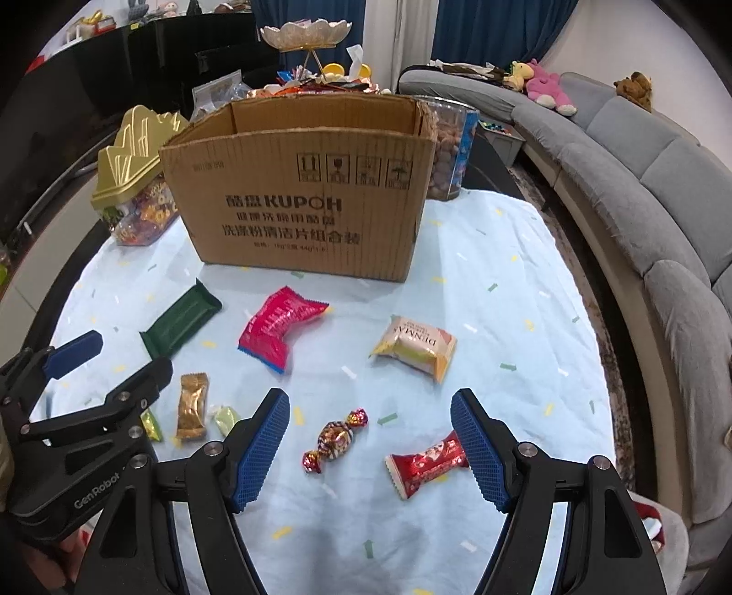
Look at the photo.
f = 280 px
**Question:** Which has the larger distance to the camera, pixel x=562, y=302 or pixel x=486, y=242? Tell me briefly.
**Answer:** Probably pixel x=486, y=242.

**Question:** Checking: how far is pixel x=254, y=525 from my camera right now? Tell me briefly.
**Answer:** 14.7 centimeters or so.

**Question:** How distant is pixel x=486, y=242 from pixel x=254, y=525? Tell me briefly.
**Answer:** Estimated: 37.5 centimeters.

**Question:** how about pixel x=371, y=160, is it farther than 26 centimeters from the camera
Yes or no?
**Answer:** no

